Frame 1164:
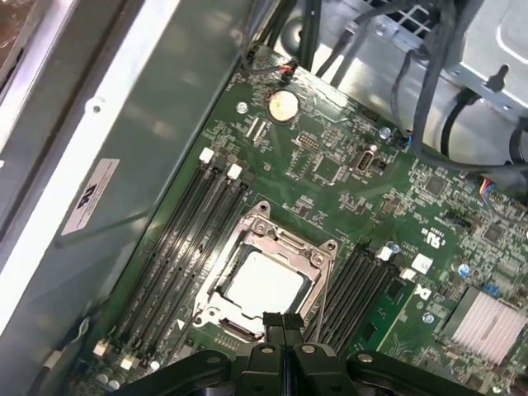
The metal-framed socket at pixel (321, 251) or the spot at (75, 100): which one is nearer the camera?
the spot at (75, 100)
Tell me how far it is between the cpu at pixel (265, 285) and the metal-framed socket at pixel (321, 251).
4.6 cm
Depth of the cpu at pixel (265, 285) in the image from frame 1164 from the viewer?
22.9 cm
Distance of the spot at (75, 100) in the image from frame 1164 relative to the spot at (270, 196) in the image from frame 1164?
16.5 cm
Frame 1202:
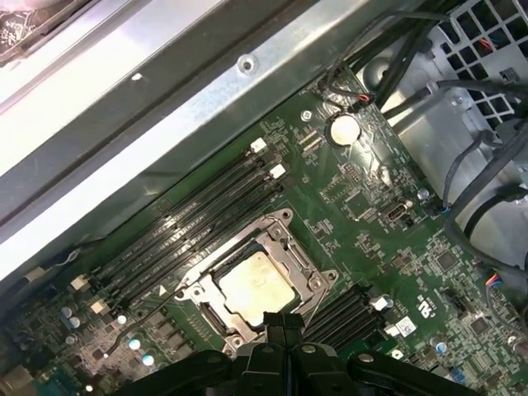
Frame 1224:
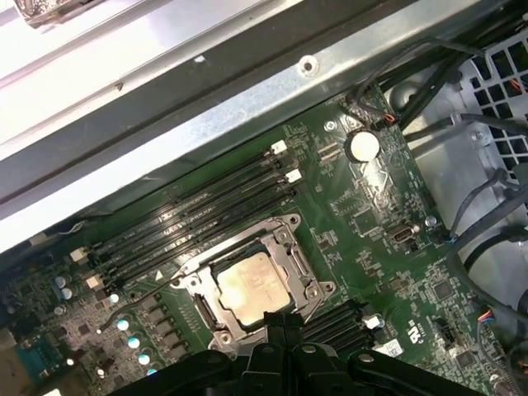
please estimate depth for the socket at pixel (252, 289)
22.9 cm
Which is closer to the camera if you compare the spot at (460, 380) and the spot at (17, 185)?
the spot at (17, 185)
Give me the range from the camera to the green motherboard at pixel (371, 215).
23.7 cm
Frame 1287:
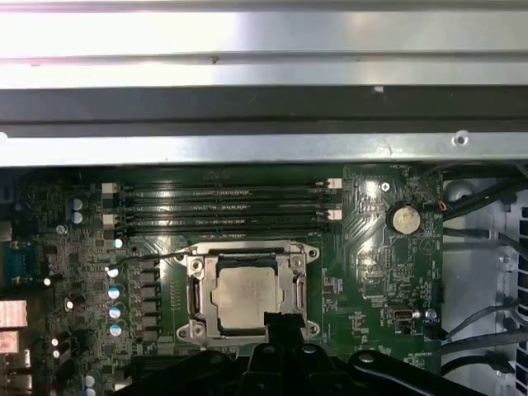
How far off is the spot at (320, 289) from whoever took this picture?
23.9 cm
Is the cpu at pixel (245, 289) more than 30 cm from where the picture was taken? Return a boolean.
false
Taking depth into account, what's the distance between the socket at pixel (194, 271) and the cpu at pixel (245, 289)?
3.8 cm
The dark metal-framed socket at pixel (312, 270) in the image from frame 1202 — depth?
23.4 cm
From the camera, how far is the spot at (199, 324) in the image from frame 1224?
23.8 cm
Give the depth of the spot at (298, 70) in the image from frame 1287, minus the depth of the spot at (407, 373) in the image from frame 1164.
16.0 cm
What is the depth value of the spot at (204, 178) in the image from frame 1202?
22.8 cm
